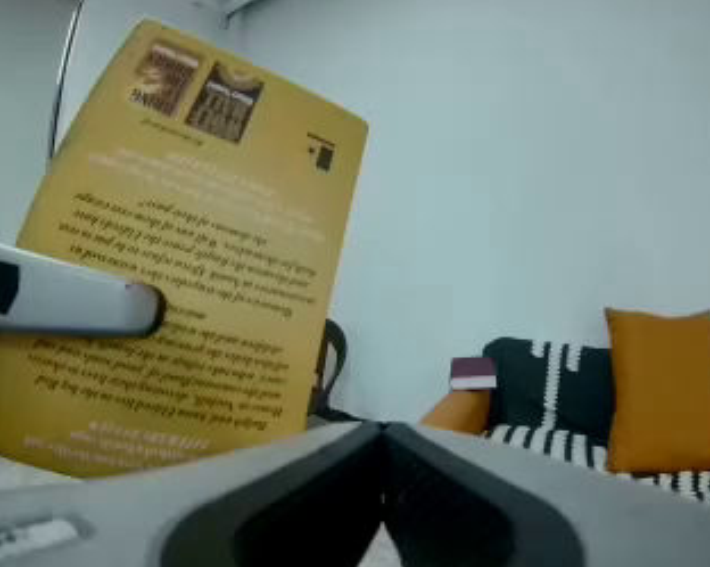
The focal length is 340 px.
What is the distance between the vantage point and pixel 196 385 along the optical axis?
0.169 metres

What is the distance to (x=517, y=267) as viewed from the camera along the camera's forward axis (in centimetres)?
120.6

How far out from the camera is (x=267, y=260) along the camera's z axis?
19.1cm

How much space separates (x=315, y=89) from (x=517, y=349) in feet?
5.423

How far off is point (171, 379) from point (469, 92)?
1474 mm

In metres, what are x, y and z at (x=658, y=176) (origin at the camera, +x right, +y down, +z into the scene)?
(1.017, -0.345, 0.871)

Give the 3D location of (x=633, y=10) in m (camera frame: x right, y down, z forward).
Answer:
(1.016, -0.997, 0.802)

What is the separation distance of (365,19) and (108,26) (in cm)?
153.8

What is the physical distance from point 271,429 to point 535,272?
3.992 feet

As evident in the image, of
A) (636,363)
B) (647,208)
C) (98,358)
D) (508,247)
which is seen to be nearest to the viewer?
(98,358)

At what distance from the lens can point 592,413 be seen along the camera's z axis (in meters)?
0.977

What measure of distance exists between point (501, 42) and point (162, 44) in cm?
146.6

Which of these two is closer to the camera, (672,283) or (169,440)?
(169,440)

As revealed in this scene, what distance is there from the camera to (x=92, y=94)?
0.471ft

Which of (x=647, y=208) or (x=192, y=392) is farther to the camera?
(x=647, y=208)

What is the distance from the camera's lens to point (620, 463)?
74.3 centimetres

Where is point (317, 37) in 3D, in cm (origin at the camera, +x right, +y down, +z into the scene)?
(-24.0, -140.5, 170.0)

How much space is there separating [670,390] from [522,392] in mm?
496

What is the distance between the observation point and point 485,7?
114.3 cm

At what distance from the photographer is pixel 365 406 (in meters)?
1.697

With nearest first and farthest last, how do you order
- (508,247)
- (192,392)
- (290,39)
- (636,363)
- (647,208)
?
(192,392) < (636,363) < (647,208) < (508,247) < (290,39)

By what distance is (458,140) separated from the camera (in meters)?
1.295
